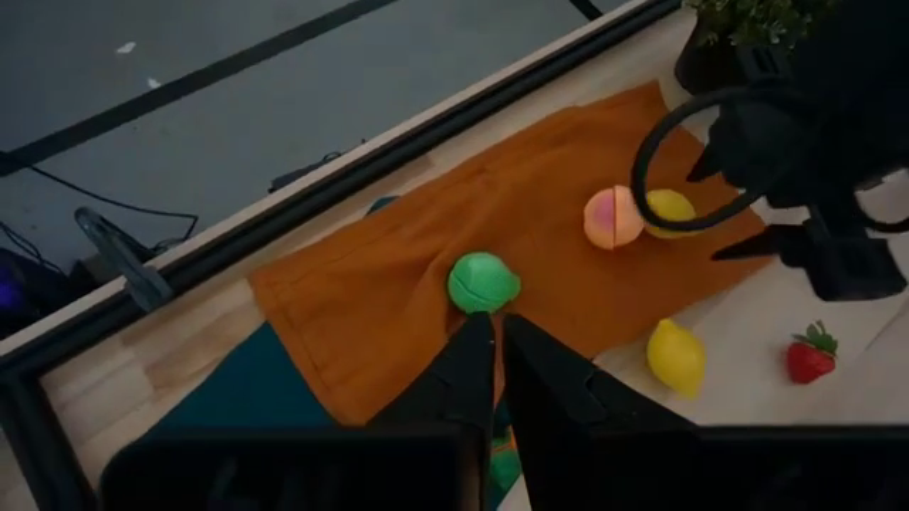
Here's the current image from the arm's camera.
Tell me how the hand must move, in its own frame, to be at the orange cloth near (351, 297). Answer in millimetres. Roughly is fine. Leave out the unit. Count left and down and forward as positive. 97, 101, 245
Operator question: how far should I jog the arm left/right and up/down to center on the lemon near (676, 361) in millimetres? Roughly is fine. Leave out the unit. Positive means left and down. -160, 141
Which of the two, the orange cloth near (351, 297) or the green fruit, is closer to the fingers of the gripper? green fruit
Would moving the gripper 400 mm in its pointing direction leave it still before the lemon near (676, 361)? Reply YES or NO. NO
